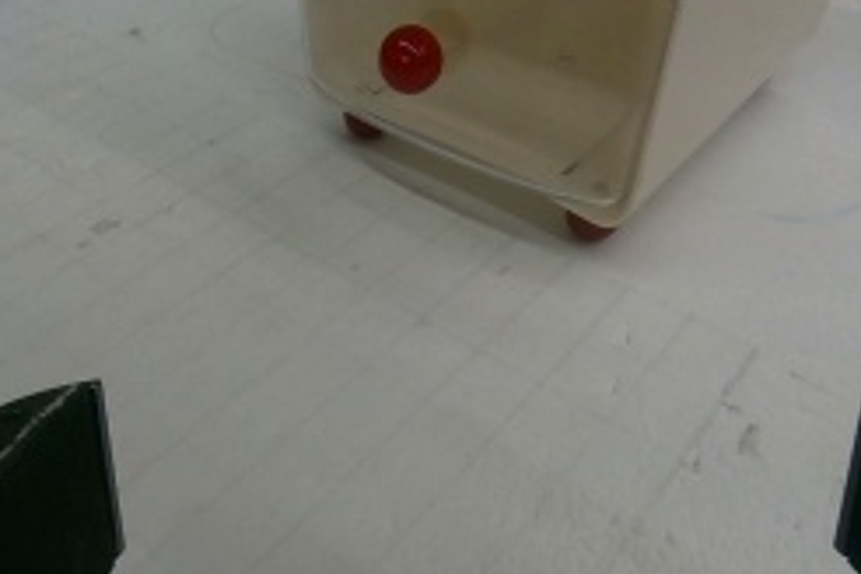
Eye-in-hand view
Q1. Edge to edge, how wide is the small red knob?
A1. approximately 0.6 inches

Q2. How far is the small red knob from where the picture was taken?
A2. approximately 7.7 inches

